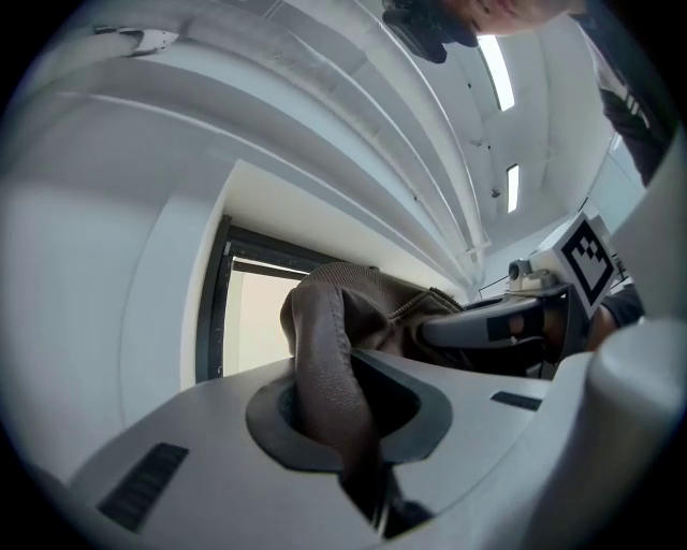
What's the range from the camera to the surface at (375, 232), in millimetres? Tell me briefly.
About 696 mm.

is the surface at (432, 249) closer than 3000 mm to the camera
Yes.

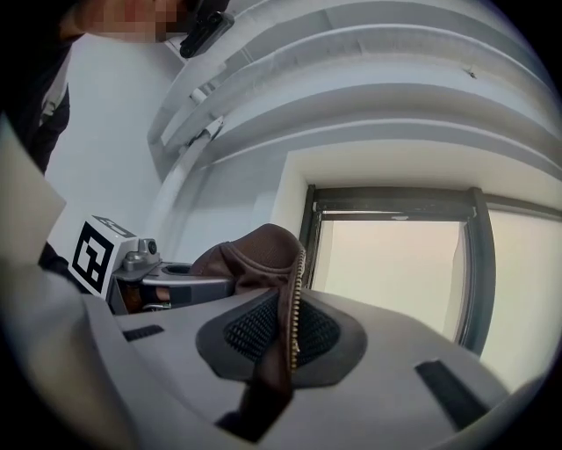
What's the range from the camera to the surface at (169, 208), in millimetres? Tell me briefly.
About 588 mm.

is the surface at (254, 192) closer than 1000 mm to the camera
Yes.

